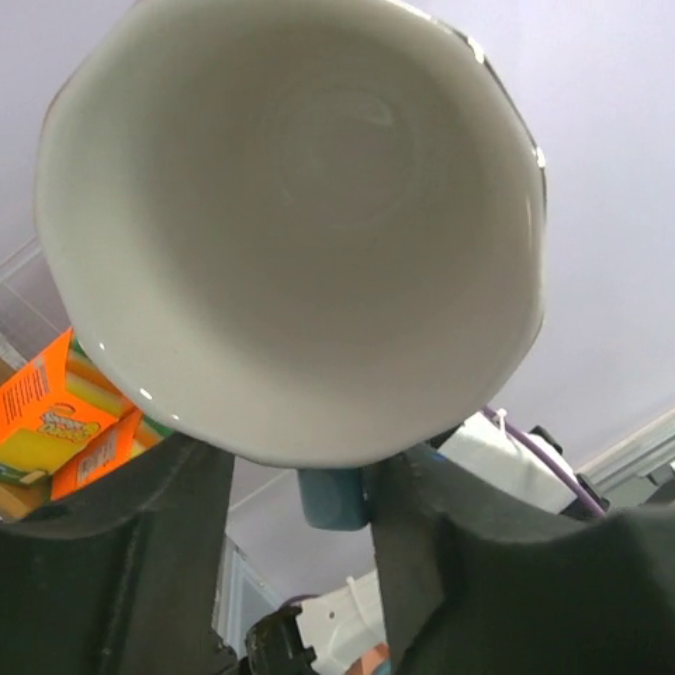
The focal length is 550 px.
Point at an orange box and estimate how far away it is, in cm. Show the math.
Position in the image: (56, 404)
Endpoints: (8, 381), (70, 458)
Span in the image = √((70 − 8)² + (458 − 381)²) = 99 px
Physical span ≈ 9.2 cm
Depth = focal length × physical span / span in the image = 550 × 9.2 / 99 = 51.1 cm
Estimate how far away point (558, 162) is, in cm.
70.5
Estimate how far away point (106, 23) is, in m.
0.61
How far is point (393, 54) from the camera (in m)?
0.08
